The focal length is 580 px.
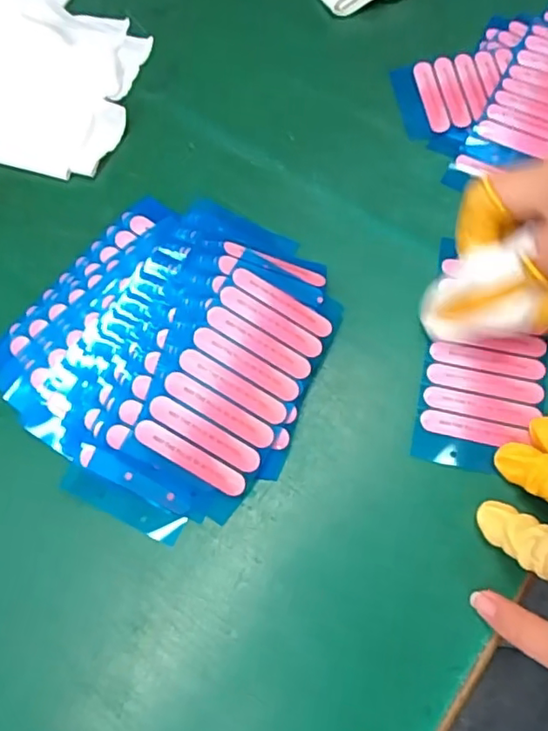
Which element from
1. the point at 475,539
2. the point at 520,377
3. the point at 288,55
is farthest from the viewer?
the point at 288,55

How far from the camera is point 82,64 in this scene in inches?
13.70

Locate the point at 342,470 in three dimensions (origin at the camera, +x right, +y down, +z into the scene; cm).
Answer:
(3.0, 4.7, 25.9)

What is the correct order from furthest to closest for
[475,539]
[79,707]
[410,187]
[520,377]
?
1. [410,187]
2. [520,377]
3. [475,539]
4. [79,707]

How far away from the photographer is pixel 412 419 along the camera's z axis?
26.7cm

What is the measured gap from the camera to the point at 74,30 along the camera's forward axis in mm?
360

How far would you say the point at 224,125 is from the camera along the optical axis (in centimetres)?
33.8

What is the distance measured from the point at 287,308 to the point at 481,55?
20.9cm

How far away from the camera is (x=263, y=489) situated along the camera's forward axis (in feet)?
0.84

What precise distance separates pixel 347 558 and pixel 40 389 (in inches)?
6.09

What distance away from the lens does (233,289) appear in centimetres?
26.3

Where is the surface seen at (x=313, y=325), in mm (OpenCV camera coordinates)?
(18, -18, 269)

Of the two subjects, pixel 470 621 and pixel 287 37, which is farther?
pixel 287 37

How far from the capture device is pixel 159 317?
0.856 feet

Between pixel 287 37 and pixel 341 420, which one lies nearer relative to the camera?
pixel 341 420

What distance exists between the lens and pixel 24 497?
0.25m

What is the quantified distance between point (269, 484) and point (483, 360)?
11.6 centimetres

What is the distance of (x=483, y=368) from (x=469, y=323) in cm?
2.7

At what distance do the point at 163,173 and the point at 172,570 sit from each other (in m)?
0.21

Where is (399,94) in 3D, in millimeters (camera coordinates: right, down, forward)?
(73, -158, 347)

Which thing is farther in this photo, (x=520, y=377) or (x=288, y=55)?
(x=288, y=55)

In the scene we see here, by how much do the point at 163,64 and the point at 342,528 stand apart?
11.50 inches

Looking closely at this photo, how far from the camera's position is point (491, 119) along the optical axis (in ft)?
1.08
